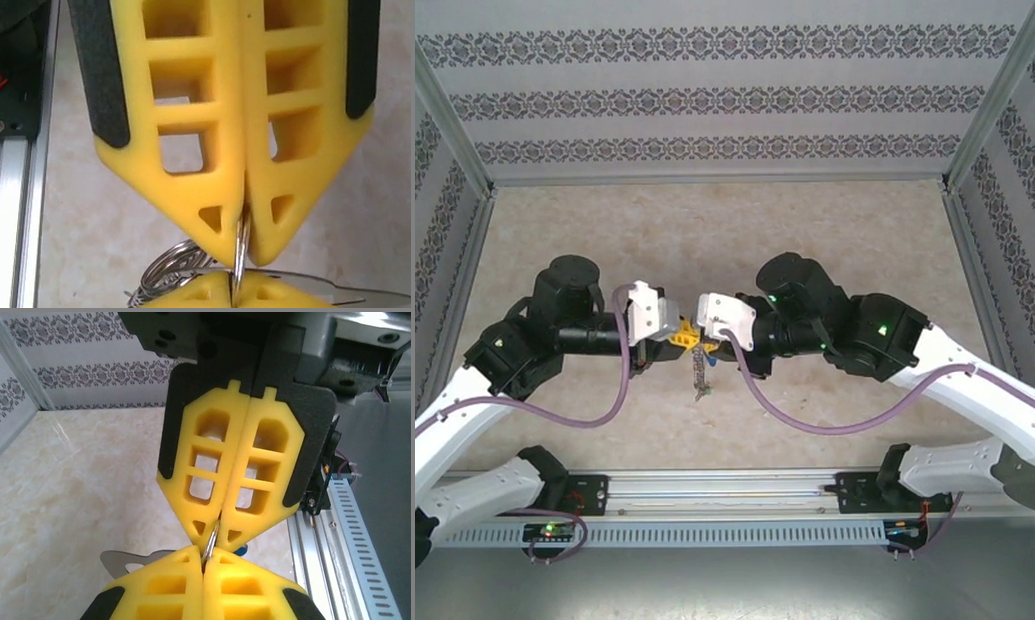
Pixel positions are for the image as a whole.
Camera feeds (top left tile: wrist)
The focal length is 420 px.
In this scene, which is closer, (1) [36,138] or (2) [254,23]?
(2) [254,23]

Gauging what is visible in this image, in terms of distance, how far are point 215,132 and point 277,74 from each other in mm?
23

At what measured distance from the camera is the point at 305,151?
8.8cm

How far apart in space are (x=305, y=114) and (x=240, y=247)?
0.030 m

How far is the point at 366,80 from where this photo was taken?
7.9cm

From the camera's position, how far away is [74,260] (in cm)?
38.6

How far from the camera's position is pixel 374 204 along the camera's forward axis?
0.451 metres

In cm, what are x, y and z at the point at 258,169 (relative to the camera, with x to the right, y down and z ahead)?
(1.0, 0.3, 8.1)

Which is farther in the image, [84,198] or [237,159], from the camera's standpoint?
[84,198]

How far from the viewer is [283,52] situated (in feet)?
0.249

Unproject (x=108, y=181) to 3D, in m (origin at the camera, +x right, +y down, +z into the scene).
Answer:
(-0.093, 0.027, 0.418)

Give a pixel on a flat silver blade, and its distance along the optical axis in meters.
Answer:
[352,294], 0.409 meters

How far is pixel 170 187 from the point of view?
0.079 m

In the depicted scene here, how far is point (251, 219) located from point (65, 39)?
446 millimetres

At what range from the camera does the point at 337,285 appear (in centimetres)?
41.1

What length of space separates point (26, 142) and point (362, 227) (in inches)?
13.86

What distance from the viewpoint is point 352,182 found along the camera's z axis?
0.458 m
